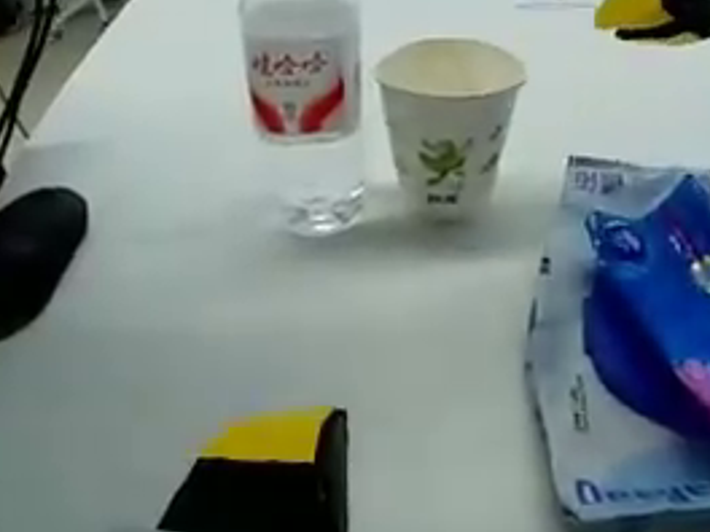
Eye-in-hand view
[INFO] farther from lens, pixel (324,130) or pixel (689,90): Pixel (689,90).
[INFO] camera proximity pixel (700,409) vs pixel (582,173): Pixel (700,409).
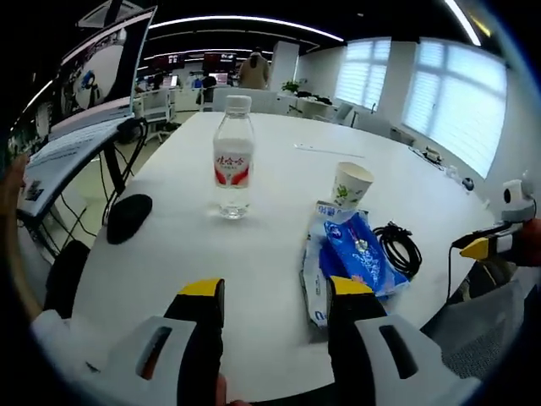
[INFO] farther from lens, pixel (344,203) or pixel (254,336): Pixel (344,203).
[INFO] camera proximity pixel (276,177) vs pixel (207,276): Pixel (207,276).
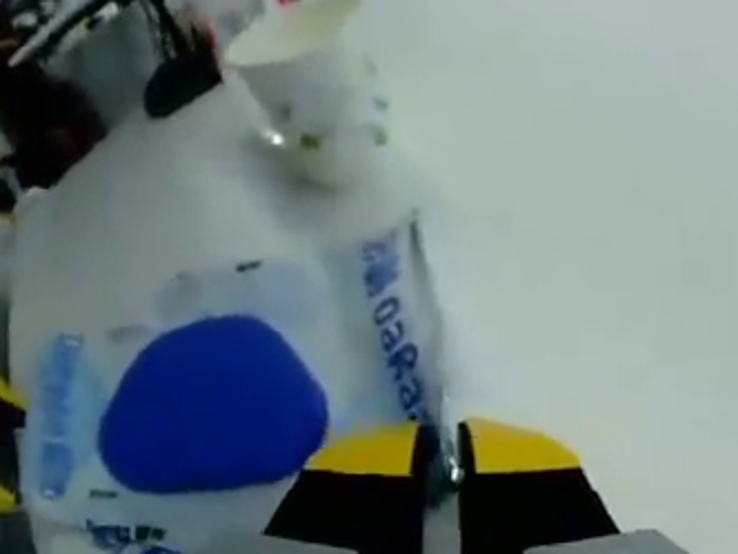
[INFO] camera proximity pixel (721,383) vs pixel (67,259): Pixel (721,383).
